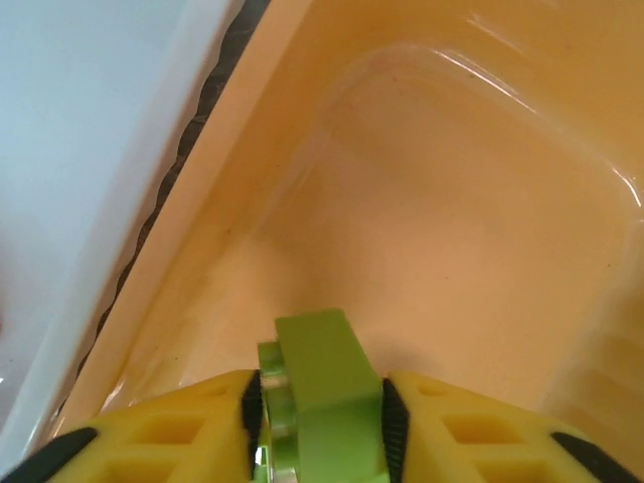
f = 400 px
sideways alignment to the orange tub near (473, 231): 5.2cm to the right.
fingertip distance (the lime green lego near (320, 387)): 0.9cm.
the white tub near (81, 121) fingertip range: 10.3cm.
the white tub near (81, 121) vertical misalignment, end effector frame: 5.4cm up.
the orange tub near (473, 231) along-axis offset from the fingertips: 5.7cm.
